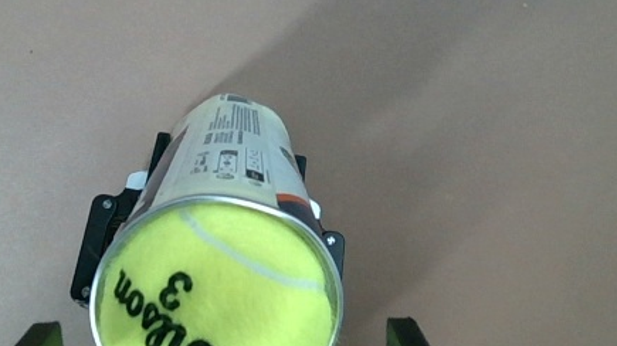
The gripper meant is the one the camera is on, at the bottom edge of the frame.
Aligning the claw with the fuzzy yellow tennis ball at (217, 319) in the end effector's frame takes 0.2 cm left and 0.9 cm up.
